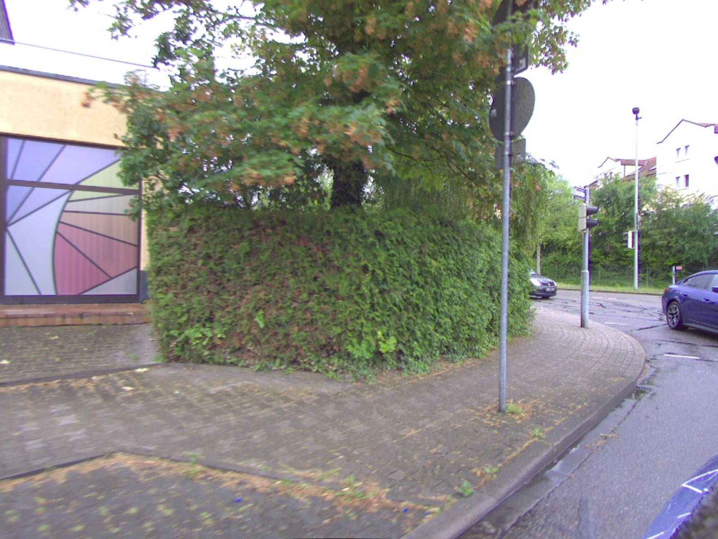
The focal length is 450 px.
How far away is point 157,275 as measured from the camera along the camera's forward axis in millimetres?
5372

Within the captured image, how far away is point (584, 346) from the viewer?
778 centimetres

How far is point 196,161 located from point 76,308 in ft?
15.4

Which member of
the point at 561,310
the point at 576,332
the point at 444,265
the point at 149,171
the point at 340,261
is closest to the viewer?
the point at 340,261

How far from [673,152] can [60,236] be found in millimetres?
62787

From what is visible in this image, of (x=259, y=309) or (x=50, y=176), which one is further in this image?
(x=50, y=176)

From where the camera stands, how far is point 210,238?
16.9 feet

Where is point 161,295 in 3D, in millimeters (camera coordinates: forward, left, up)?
(5322, 2401, -304)

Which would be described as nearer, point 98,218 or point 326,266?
point 326,266

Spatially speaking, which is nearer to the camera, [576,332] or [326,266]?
[326,266]

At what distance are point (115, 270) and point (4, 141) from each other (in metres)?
2.78

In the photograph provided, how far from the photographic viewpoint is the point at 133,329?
6.75 meters

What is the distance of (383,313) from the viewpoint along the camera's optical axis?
5.19 metres

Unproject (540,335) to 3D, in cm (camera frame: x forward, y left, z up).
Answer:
(872, -347, -121)

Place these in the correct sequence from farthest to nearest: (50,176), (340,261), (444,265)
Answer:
(50,176)
(444,265)
(340,261)

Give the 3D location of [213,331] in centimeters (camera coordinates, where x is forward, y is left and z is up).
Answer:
(530, 175, -71)

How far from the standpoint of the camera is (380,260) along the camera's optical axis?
200 inches

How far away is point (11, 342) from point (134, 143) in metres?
3.12

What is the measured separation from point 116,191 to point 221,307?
4.63m

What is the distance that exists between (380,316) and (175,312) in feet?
8.08

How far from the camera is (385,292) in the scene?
5266 millimetres

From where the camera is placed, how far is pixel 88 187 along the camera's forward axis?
26.4ft

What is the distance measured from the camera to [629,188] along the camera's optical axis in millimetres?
32869
